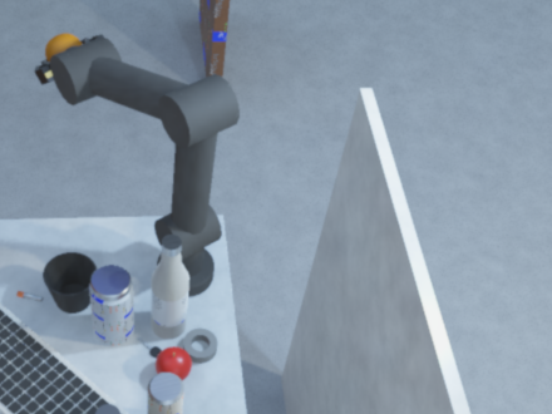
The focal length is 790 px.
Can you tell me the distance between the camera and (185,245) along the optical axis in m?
1.287

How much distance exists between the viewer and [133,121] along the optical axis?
2.675 metres

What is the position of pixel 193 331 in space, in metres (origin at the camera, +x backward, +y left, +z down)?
(-1.329, 0.140, 0.212)

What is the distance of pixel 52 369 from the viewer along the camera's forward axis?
1.251 meters

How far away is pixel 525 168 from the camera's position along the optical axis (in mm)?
2760

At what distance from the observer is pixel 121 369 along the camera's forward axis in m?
1.286

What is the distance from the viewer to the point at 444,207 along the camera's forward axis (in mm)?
2593

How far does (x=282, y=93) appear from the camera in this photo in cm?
286.0

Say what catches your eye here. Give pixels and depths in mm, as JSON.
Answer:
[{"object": "can", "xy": [164, 405], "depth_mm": 1116}, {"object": "jar", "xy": [112, 304], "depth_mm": 1217}]

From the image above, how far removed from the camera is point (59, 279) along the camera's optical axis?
4.446 ft
